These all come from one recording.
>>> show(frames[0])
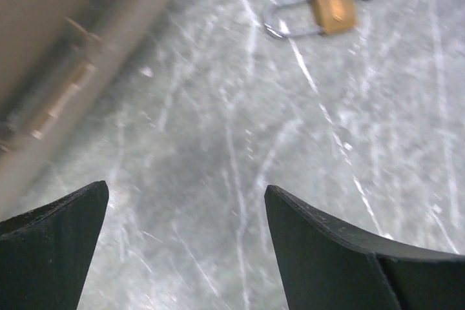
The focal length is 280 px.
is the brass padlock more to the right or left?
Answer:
right
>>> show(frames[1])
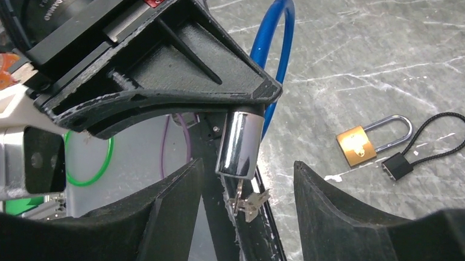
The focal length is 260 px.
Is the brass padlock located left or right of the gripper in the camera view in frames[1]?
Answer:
right
